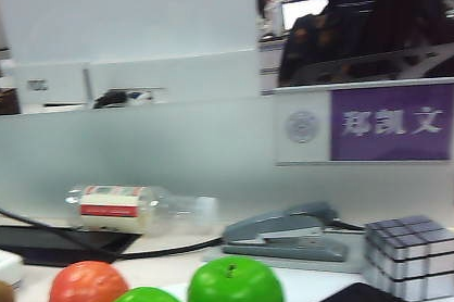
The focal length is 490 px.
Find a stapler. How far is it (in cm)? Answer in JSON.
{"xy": [301, 237], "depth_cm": 53.5}
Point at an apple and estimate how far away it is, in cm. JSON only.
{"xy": [234, 293], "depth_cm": 37.0}
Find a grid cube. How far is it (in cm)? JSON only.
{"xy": [410, 252], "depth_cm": 41.9}
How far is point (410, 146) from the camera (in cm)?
52.7
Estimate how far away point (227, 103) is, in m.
0.593
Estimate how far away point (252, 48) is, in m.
0.684
